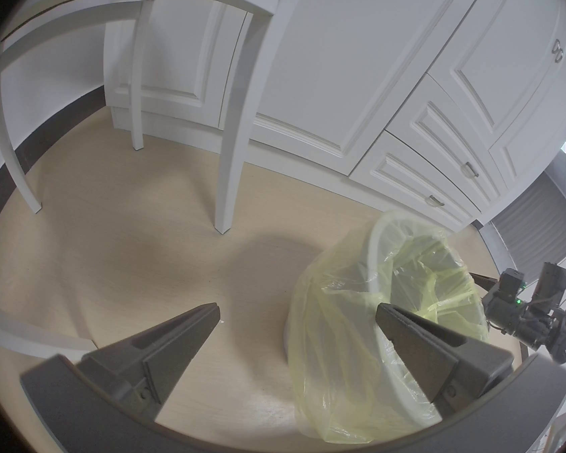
Range to the spot at column 169, row 196? I need it in mm. Tell me briefly.
The camera sees the spot at column 169, row 196 at a depth of 353 millimetres.
Range to the spot at column 373, row 348? I need it in mm. Tell me briefly.
The camera sees the spot at column 373, row 348 at a depth of 82 millimetres.
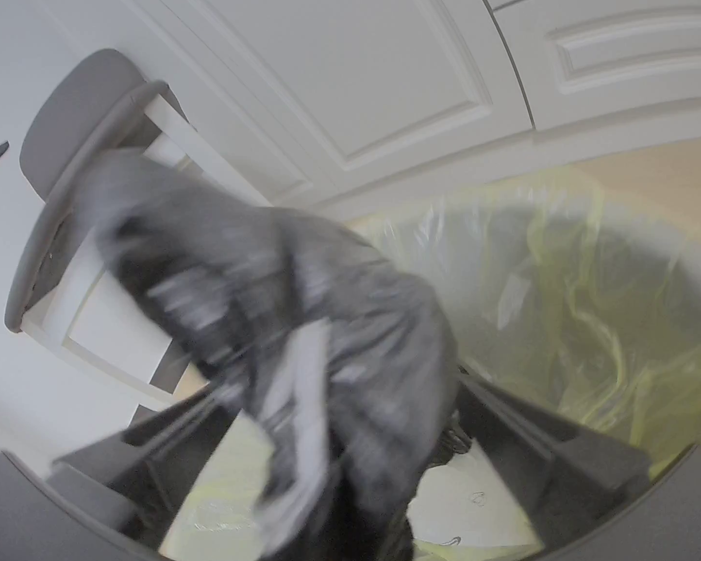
Range to the spot at column 134, row 115? I need it in mm. Tell me briefly.
The camera sees the spot at column 134, row 115 at a depth of 167 millimetres.
Range to the spot at column 492, row 186? I need it in mm. Tell me briefly.
The camera sees the spot at column 492, row 186 at a depth of 399 millimetres.
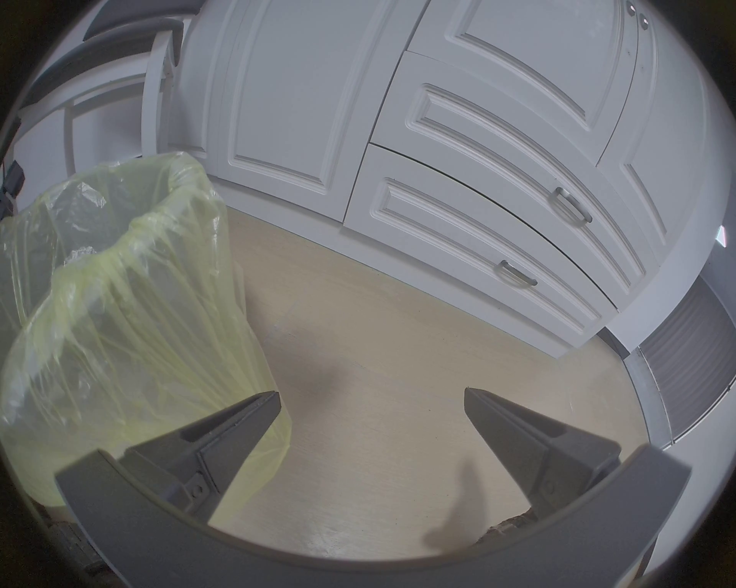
Range to the spot at column 335, row 400? I need it in mm. Tell me briefly.
The camera sees the spot at column 335, row 400 at a depth of 252 millimetres.
Range to the spot at column 524, row 174? I need it in mm. Tell me briefly.
The camera sees the spot at column 524, row 174 at a depth of 259 millimetres.
